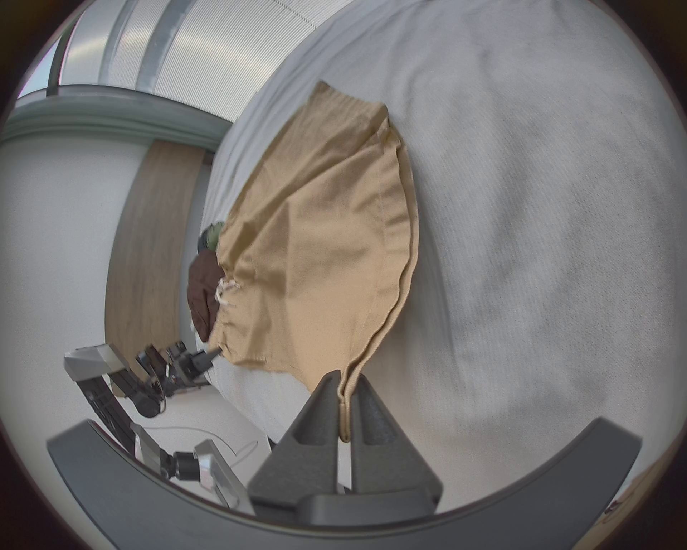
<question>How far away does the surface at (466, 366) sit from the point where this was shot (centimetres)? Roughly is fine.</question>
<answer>11 cm</answer>
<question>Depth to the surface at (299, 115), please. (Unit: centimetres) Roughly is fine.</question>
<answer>27 cm</answer>
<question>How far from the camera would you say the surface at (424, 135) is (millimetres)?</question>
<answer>138 mm</answer>
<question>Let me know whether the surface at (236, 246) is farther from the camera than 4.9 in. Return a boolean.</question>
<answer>True</answer>
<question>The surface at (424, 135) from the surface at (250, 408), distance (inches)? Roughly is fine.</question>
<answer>22 in</answer>
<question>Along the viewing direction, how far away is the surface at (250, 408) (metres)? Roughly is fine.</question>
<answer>0.35 m</answer>
